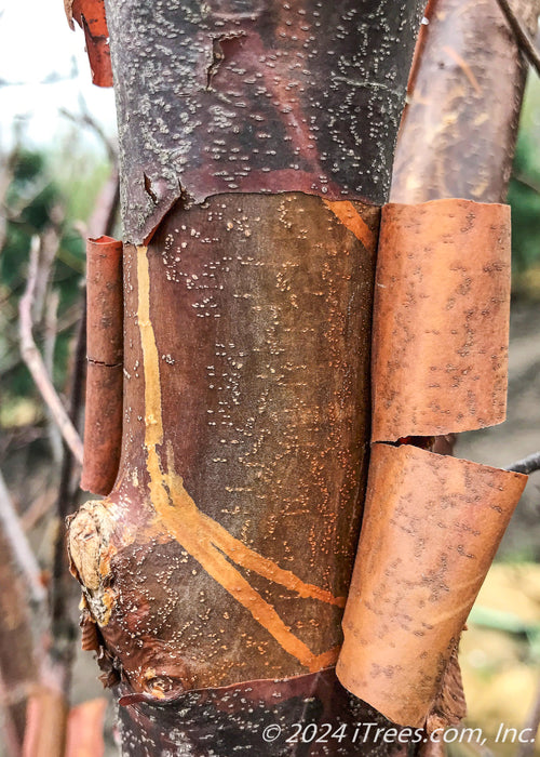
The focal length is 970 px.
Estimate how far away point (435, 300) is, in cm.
22.1
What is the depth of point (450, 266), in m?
0.22
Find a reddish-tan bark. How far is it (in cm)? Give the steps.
Position in the image: (103, 364)
Edges: (100, 492), (105, 237)
Size in the image = sqrt((105 - 100)^2 + (492 - 237)^2) = 255 px
Real size ≈ 6.9 cm
Depth = focal length * real size / size in the image = 970 * 6.9 / 255 = 26.2 cm
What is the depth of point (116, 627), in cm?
22.2
